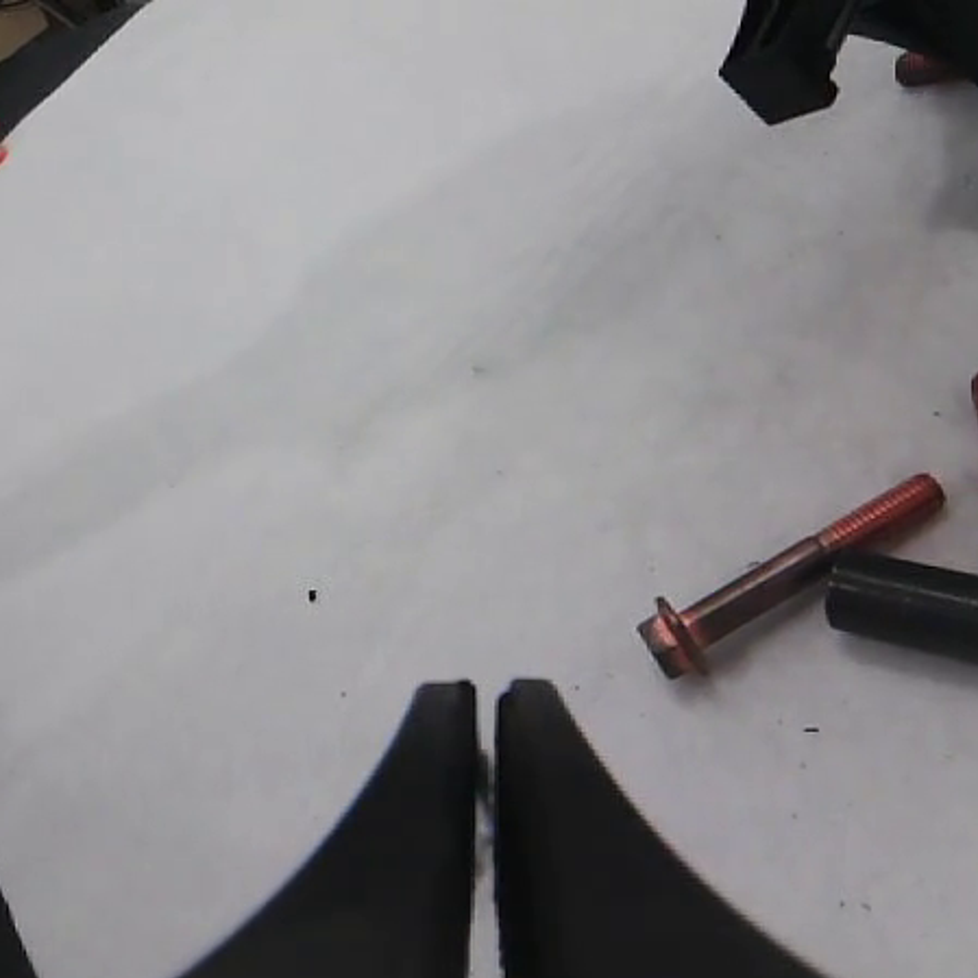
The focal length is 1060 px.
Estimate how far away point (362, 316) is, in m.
0.362
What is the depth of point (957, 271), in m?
0.267
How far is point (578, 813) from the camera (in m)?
0.088
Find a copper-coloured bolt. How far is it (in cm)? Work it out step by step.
Position in the image: (676, 637)
Endpoints: (654, 653), (911, 477)
Size in the image = √((911 - 654)² + (653 - 477)²) = 311 px
Real size ≈ 7.2 cm
Depth = focal length · real size / size in the image = 1060 · 7.2 / 311 = 24.5 cm
